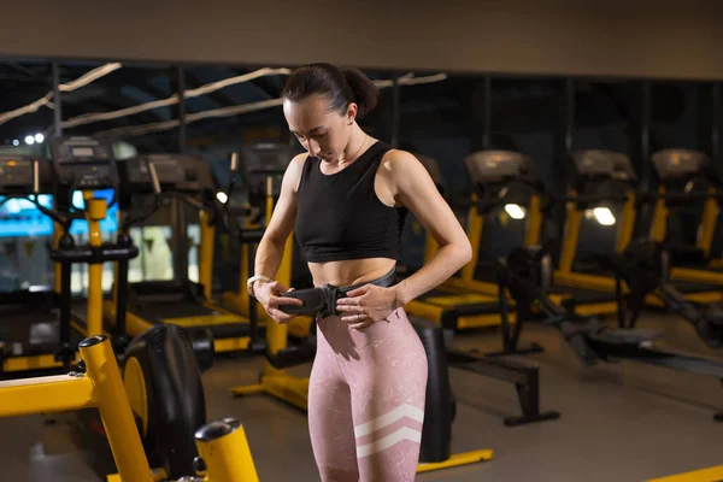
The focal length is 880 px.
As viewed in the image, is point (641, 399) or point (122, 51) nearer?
point (641, 399)

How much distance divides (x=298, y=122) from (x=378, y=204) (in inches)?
10.2

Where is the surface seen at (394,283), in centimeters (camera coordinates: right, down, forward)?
(8, 10, 206)

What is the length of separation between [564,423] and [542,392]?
2.25ft

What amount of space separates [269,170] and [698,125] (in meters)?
6.31

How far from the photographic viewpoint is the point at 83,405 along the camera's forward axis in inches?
82.3

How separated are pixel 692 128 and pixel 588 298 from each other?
3569 mm

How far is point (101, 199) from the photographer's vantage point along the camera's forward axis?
204 inches

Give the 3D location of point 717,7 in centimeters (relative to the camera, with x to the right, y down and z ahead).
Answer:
(392, -257, 971)

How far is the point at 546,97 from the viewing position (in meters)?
9.41

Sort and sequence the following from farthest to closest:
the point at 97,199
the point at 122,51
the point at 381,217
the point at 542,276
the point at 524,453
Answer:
1. the point at 122,51
2. the point at 542,276
3. the point at 97,199
4. the point at 524,453
5. the point at 381,217

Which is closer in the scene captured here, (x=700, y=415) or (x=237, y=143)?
(x=700, y=415)

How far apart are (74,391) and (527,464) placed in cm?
260

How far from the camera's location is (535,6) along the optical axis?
8.89m

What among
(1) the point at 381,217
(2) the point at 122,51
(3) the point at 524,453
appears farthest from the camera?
(2) the point at 122,51

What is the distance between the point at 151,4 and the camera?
7449mm

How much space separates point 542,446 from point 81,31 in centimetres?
507

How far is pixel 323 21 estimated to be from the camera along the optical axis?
8.05 metres

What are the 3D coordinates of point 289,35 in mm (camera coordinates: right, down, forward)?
(-644, -1845, 7918)

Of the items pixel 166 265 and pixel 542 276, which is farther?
pixel 166 265

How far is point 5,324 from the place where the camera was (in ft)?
20.0

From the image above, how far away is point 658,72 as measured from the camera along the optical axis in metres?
9.50

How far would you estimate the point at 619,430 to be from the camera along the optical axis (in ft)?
15.3
